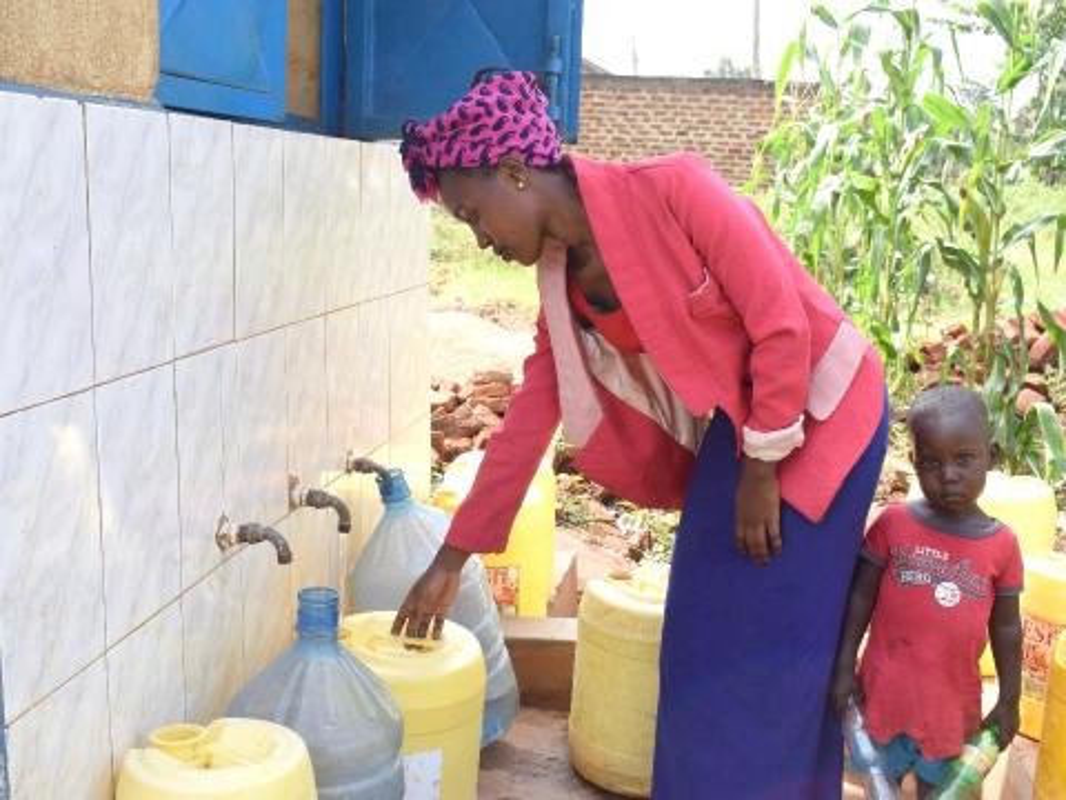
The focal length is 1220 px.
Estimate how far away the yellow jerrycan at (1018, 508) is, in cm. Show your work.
Edge pixels: (1024, 475), (1024, 554)
Physical size: about 20.7 cm
Size in pixels = 554 - 475 = 79 px
Depth = focal length * physical size / size in pixels = 1220 * 20.7 / 79 = 319.7 cm
